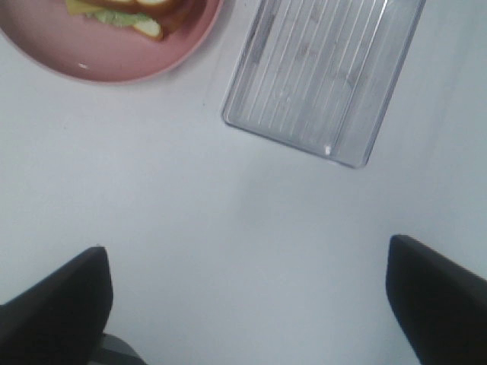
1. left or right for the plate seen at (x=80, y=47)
left
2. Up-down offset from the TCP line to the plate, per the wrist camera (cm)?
up 5.1
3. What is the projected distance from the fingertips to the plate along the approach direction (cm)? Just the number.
26.2
